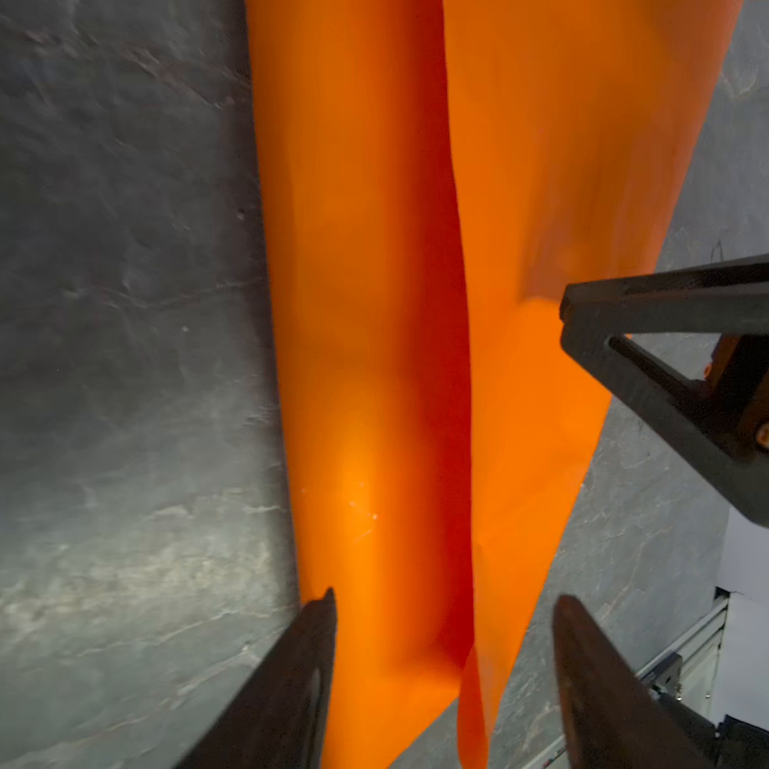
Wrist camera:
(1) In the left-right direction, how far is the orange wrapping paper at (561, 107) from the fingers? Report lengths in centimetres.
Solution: 4.8 centimetres to the right
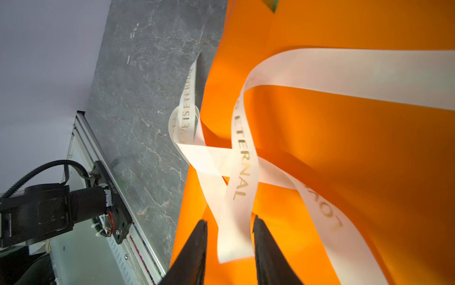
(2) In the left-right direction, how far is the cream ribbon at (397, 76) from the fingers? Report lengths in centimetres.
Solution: 9.3 centimetres to the right
